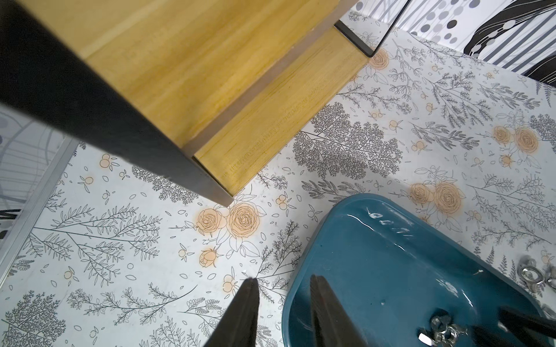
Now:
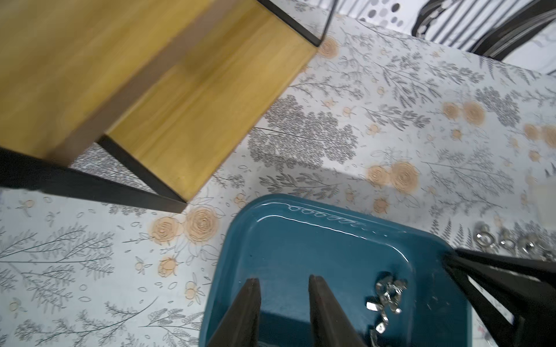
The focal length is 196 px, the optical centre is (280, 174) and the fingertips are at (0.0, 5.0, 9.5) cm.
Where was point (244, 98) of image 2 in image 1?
[294, 101]
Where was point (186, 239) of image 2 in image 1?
[227, 233]
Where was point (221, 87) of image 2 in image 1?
[273, 88]
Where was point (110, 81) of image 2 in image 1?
[240, 81]
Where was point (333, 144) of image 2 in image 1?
[377, 156]
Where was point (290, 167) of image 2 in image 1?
[332, 175]
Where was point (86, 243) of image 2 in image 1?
[136, 224]
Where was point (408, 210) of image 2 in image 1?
[449, 233]
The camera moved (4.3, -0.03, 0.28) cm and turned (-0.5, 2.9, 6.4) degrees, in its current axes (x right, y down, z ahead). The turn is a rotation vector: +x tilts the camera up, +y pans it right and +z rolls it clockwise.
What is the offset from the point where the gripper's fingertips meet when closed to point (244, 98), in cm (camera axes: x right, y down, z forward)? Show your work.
In image 1: (294, 101)
Lens distortion: small
Without the rotation = (294, 101) rotated by (0.5, -2.9, -6.4) degrees = (276, 99)
Parallax in x = 276 − 244 = 32 px
Pixels from centre = 276 − 280 = -4 px
Depth = (focal length × move right − pixels from centre × move ahead) ÷ parallax = (196 × 4.3 − (-4) × 0.28) ÷ 32 = (842.8 − (-1.12)) ÷ 32 = 843.92 ÷ 32 = 26.4 cm
Right of the camera ≈ -5.0 cm
Down from the camera ≈ -9.7 cm
From the fingertips = (right, down, depth) − fingertips = (-5.0, -9.7, 26.4) − (0.0, 5.0, 9.5) = (-5.0, -14.7, 16.9) cm
Between the fingers? no
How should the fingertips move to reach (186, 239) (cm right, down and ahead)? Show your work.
In image 1: (227, 233)
Lens distortion: small
Without the rotation = (227, 233) rotated by (0.5, -2.9, -6.4) degrees = (223, 238)
Parallax in x = 223 − 186 = 37 px
Pixels from centre = 223 − 280 = -57 px
Depth = (focal length × move right − pixels from centre × move ahead) ÷ parallax = (196 × 4.3 − (-57) × 0.28) ÷ 37 = (842.8 − (-15.96)) ÷ 37 = 858.76 ÷ 37 = 23.2 cm
Right of the camera ≈ -11.2 cm
Down from the camera ≈ 7.2 cm
From the fingertips = (right, down, depth) − fingertips = (-11.2, 7.2, 23.2) − (0.0, 5.0, 9.5) = (-11.2, 2.2, 13.7) cm
Between the fingers? no
